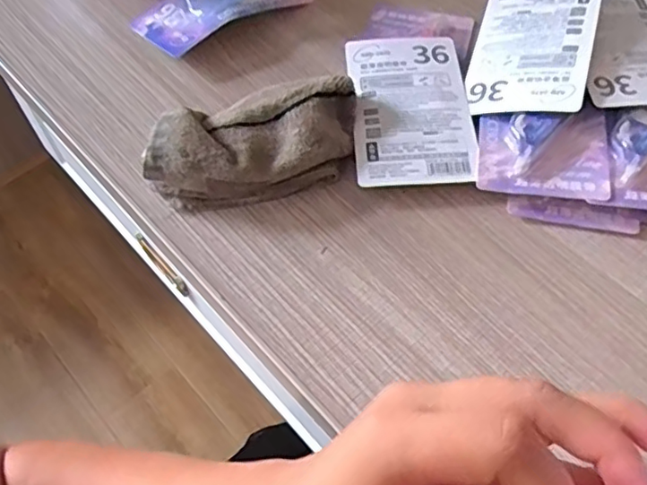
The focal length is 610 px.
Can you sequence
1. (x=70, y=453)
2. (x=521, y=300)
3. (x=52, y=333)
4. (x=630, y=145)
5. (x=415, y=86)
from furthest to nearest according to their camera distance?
(x=52, y=333), (x=415, y=86), (x=630, y=145), (x=521, y=300), (x=70, y=453)

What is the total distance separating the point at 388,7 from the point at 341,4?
0.048 metres

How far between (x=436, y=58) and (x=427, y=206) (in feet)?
0.506

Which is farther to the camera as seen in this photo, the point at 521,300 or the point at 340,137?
the point at 340,137

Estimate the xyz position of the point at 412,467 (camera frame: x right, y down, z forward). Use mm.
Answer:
(25, 63, 169)

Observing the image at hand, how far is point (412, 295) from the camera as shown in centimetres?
42.1

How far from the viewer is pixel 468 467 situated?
0.530 feet

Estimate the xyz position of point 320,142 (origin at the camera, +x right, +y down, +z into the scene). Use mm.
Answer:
(-2, -74, 463)

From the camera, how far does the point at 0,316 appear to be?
1398mm

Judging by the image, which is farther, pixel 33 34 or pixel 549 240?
pixel 33 34

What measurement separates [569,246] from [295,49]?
29.8 cm

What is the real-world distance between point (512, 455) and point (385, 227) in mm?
304

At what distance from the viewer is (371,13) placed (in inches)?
23.50

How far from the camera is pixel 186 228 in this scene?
462 millimetres

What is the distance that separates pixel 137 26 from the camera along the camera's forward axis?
0.594 m

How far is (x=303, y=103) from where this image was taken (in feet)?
1.552

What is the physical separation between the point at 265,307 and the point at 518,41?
31.4 cm

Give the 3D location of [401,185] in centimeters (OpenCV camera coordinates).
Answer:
(5.9, -4.3, 46.4)

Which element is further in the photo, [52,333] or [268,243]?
[52,333]

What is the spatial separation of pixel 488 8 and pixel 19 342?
116.1 cm

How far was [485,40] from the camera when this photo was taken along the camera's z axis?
0.540m

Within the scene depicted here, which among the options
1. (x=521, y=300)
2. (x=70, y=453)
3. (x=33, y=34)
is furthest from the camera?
(x=33, y=34)

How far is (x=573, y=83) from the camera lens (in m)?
0.476
